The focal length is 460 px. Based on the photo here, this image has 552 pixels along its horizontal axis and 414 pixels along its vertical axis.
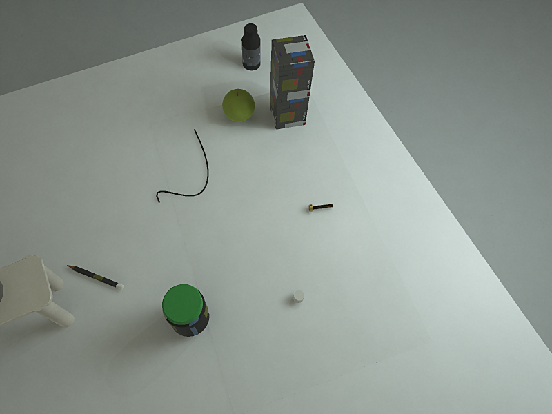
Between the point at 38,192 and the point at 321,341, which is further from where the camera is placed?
the point at 38,192

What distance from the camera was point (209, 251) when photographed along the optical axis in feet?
2.975

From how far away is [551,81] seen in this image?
1.936m

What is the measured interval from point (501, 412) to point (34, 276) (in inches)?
32.30

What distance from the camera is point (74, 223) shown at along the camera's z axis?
3.033ft

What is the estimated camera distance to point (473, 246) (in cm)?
93.1

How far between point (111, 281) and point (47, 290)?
0.458 ft

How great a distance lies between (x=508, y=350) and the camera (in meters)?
0.840

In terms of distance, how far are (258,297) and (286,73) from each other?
1.418 feet

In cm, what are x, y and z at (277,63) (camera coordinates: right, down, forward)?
(0.2, -27.6, 88.5)

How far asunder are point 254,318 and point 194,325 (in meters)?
0.125

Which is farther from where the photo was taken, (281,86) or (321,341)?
(281,86)

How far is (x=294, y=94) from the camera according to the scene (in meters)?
0.949

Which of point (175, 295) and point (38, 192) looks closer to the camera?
point (175, 295)

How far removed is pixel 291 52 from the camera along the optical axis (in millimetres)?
880

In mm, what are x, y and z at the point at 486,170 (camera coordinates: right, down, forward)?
(793, -139, 1727)

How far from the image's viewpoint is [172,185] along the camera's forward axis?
971mm

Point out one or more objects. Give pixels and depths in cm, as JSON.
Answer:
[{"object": "bottle", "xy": [251, 47], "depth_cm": 105.6}, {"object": "box", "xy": [290, 81], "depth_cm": 90.9}, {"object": "pencil", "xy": [96, 277], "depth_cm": 86.8}]
